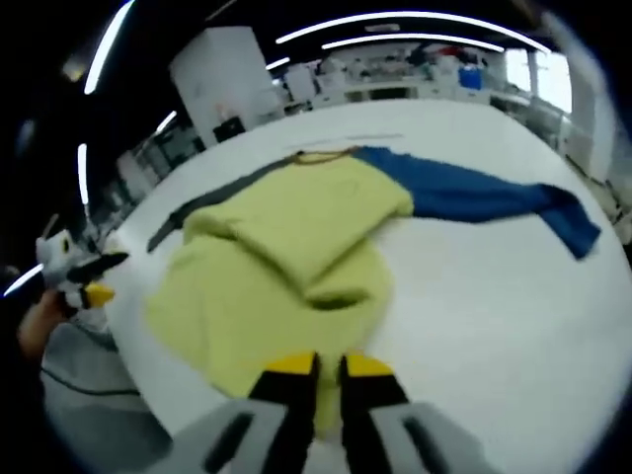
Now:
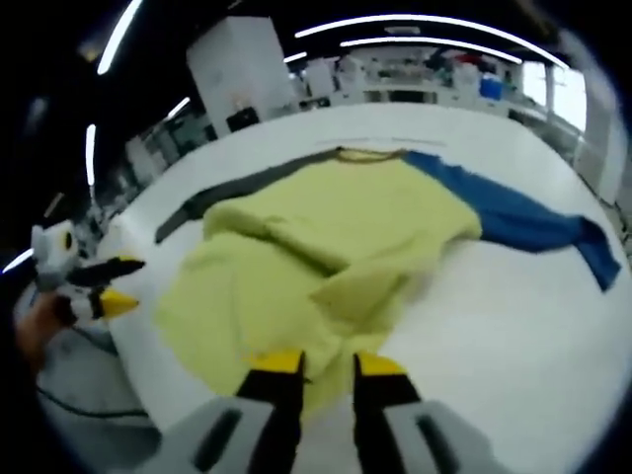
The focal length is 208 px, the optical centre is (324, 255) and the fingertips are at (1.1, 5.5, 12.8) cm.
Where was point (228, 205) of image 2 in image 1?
[202, 212]
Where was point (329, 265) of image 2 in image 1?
[273, 257]
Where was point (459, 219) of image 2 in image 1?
[391, 201]
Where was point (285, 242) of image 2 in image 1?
[241, 239]
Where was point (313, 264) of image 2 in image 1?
[263, 258]
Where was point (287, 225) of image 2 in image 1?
[242, 224]
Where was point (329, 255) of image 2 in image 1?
[272, 249]
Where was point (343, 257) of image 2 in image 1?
[283, 250]
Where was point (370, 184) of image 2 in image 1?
[317, 182]
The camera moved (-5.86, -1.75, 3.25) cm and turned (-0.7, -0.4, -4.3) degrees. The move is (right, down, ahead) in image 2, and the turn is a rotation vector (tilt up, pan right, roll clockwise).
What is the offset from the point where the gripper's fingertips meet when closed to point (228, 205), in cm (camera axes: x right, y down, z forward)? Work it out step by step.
In image 1: (202, 212)
Lens distortion: too large to triangulate
Depth ≈ 24.9 cm
Right of the camera ≈ -12.6 cm
Down from the camera ≈ -6.6 cm
Offset = (right, down, depth) - fingertips = (-12.6, -6.6, 24.9) - (1.1, 5.5, 12.8) = (-13.7, -12.1, 12.1) cm
Between the fingers? no
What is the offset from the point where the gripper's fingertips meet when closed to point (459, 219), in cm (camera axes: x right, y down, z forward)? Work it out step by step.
In image 1: (391, 201)
Lens distortion: too large to triangulate
Depth ≈ 17.5 cm
Right of the camera ≈ 13.6 cm
Down from the camera ≈ -3.6 cm
Offset = (right, down, depth) - fingertips = (13.6, -3.6, 17.5) - (1.1, 5.5, 12.8) = (12.5, -9.1, 4.7) cm
Between the fingers? no
